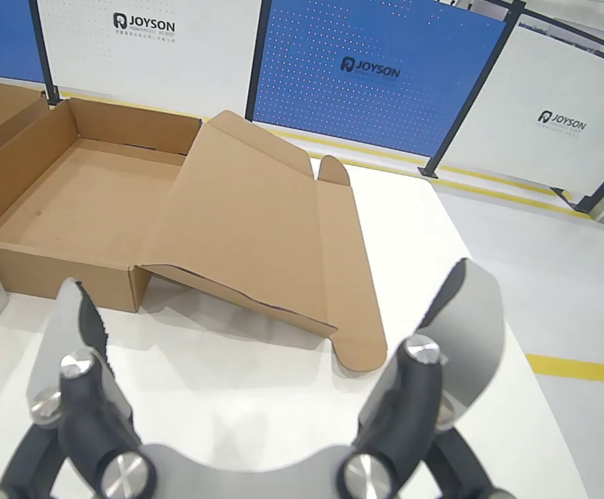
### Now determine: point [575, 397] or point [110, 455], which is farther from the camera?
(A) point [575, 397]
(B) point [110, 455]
A

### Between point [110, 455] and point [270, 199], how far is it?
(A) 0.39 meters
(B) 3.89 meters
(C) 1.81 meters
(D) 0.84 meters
A

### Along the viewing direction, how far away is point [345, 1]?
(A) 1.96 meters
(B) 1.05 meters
A

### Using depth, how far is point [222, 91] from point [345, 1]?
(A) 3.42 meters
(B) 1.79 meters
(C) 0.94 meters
C

